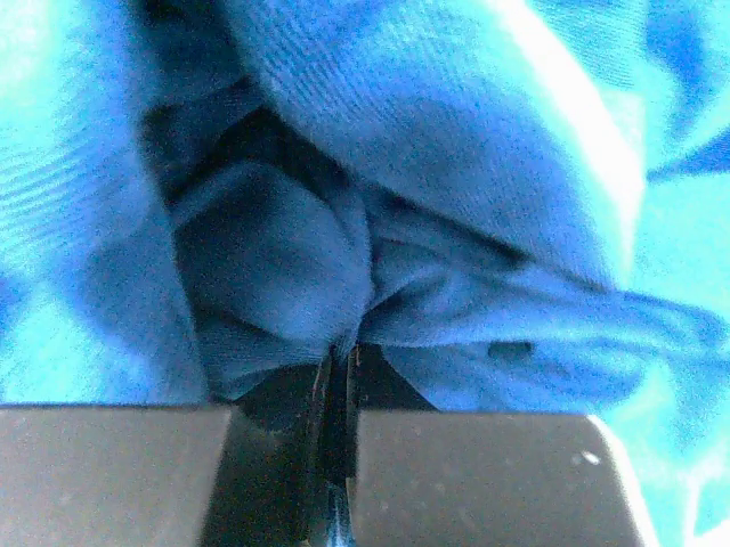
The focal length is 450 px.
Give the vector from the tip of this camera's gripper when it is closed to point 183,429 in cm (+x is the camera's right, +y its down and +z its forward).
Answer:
(-0.7, -0.5, -11.6)

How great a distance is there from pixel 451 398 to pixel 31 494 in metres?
0.108

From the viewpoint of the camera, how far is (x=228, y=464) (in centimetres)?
4.0

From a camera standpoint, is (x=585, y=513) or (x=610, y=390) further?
(x=610, y=390)

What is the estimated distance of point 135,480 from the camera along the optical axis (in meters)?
0.031

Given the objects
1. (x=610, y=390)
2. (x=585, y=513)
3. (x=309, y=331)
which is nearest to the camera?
(x=585, y=513)

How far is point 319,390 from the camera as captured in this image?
0.090 m

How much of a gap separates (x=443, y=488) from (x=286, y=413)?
4.8 centimetres

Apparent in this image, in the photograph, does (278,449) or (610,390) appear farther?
(610,390)

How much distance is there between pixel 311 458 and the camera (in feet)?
0.248

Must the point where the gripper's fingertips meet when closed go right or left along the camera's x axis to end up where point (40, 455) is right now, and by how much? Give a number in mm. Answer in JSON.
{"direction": "left", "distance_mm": 17}

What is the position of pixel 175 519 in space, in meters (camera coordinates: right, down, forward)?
(-0.013, 0.017, 0.031)

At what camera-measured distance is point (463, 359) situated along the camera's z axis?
129 mm

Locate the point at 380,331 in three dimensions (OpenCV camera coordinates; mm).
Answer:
(4, 14, 120)

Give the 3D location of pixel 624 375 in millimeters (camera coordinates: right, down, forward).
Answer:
(77, 28, 131)

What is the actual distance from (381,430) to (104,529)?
20 mm

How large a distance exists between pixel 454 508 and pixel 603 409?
12.1 centimetres

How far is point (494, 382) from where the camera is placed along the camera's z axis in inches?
5.10

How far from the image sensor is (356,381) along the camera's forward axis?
0.093 m

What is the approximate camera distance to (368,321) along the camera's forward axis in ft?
0.396

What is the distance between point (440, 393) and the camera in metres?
0.126

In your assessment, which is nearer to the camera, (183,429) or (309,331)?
(183,429)

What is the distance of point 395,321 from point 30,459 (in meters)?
0.094

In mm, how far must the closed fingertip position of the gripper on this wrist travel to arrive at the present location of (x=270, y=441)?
104

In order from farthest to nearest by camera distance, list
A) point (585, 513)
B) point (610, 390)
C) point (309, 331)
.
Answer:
point (610, 390) → point (309, 331) → point (585, 513)
